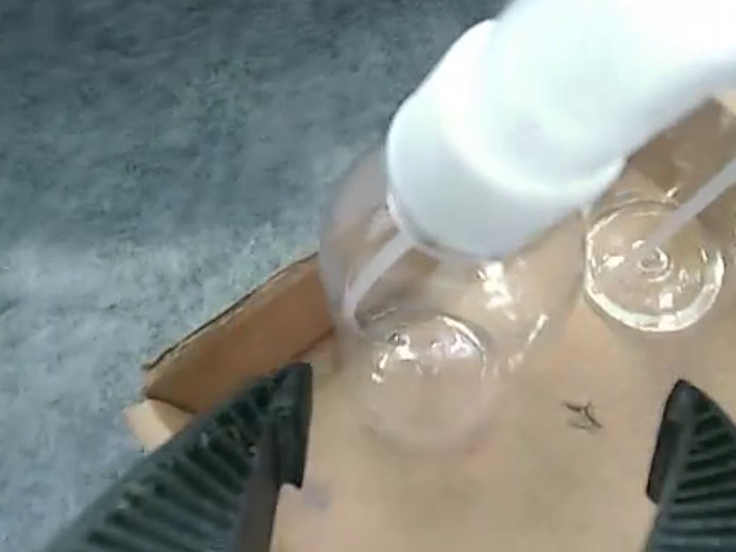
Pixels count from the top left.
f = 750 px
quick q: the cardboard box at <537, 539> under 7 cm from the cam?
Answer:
no
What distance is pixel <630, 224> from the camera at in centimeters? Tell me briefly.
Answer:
From the lens, pixel <630, 224> is about 20.2 cm away.
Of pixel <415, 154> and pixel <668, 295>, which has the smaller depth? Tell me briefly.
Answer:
Between pixel <668, 295> and pixel <415, 154>, the nearer to the camera turns out to be pixel <415, 154>.
